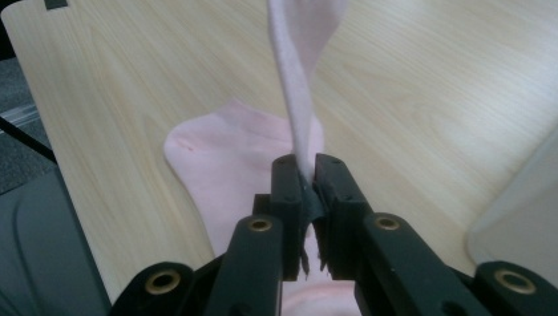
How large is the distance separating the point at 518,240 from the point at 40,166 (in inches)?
45.17

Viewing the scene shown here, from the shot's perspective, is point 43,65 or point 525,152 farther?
point 43,65

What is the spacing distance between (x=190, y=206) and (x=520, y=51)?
0.35m

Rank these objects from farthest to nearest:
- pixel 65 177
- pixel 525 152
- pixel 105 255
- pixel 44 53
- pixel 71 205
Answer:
pixel 44 53 → pixel 71 205 → pixel 525 152 → pixel 65 177 → pixel 105 255

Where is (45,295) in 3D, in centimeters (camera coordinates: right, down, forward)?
(-16.8, 9.9, 20.6)

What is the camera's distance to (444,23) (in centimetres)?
32.4

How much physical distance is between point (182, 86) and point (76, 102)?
0.09 meters

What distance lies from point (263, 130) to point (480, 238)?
6.17 inches

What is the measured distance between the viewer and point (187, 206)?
0.608 ft

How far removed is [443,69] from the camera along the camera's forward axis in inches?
10.80

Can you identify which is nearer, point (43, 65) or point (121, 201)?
point (121, 201)

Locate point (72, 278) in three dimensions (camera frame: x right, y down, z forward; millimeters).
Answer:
(-154, 89, 212)

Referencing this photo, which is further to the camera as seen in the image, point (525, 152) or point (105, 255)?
point (525, 152)

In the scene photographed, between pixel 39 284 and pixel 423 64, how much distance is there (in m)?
0.37

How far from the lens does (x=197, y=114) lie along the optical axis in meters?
0.23

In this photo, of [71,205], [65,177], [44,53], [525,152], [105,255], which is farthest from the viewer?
[44,53]

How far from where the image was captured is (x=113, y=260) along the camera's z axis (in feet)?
0.54

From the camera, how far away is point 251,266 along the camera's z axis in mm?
52

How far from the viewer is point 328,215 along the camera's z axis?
74 mm

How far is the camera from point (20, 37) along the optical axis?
0.920 ft

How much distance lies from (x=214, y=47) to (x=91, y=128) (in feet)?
0.44

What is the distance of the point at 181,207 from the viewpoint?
7.27 inches

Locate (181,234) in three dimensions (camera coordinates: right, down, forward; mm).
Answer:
(-59, 46, 175)
